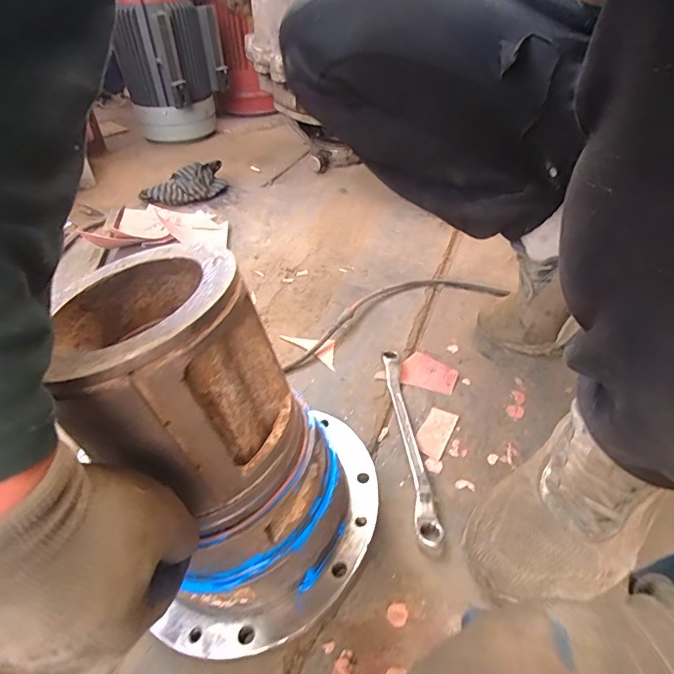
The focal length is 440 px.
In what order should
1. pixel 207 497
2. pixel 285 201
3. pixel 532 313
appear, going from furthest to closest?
pixel 285 201
pixel 532 313
pixel 207 497

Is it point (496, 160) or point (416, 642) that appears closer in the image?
point (416, 642)

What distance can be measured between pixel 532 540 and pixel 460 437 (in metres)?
0.15

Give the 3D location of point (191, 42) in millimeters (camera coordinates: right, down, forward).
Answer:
(-409, -826, 1205)

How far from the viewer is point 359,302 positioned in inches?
27.48

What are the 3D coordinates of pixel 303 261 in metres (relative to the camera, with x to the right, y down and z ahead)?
(-0.063, -0.144, 0.831)

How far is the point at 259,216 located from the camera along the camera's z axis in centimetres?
96.5

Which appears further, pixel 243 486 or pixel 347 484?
pixel 347 484

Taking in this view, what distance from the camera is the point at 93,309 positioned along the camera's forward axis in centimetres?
32.7

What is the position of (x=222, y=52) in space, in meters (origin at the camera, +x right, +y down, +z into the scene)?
(-0.356, -0.885, 1.340)

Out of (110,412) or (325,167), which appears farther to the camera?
(325,167)

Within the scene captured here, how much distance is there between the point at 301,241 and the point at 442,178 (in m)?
0.39

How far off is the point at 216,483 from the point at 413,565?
0.23 metres

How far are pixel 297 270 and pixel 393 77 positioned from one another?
38.0 cm

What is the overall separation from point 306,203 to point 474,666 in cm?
92.5

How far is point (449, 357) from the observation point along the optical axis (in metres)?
0.63

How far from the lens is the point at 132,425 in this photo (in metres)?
0.26

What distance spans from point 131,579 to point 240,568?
0.471 ft

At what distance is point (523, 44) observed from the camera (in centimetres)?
37.5

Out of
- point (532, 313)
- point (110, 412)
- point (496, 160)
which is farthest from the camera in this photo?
point (532, 313)

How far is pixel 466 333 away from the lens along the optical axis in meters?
0.66

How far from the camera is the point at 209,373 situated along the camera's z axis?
0.30m

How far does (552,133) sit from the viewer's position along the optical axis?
48.5 centimetres
